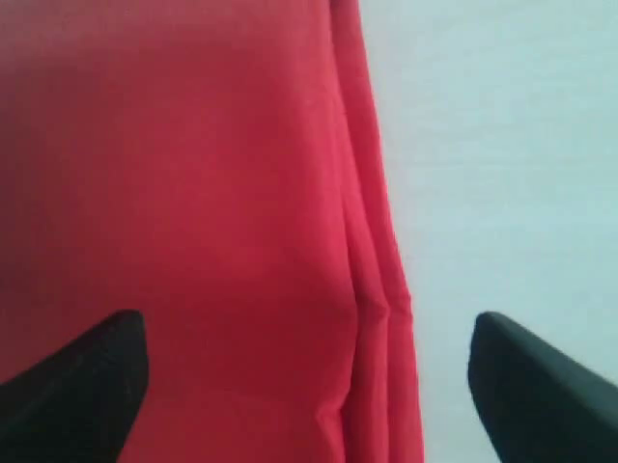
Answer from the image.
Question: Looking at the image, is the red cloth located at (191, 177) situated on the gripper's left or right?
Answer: left

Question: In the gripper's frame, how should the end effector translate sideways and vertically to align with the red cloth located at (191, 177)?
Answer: 41 millimetres left and 27 millimetres up

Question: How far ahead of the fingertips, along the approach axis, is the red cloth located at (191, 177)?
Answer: 61 millimetres

